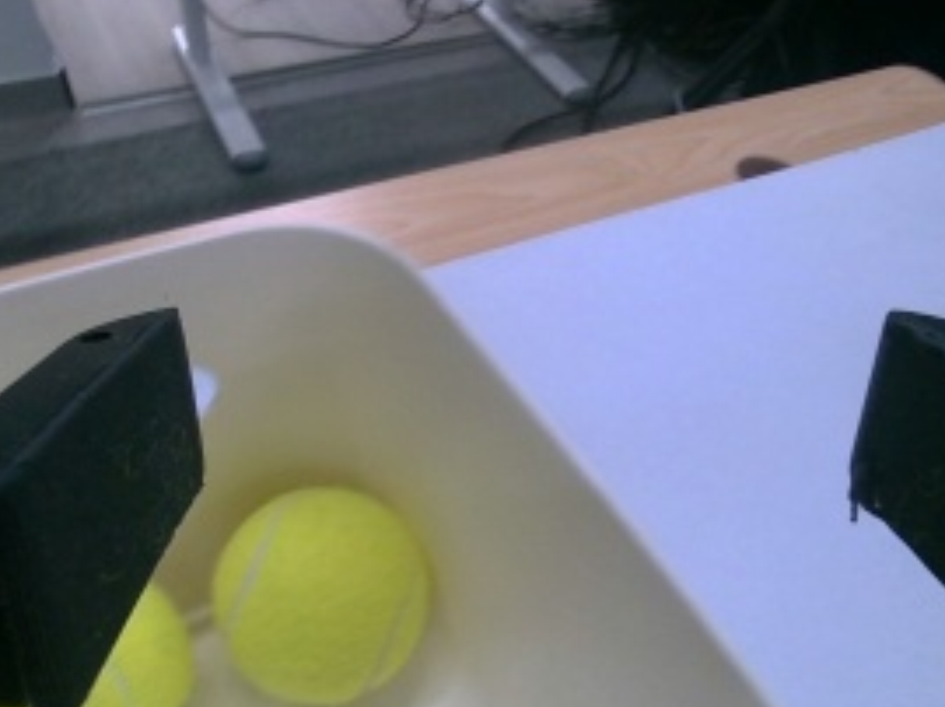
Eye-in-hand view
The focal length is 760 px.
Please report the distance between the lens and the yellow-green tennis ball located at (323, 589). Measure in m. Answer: ~0.218 metres
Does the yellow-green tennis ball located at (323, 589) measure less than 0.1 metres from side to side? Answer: yes
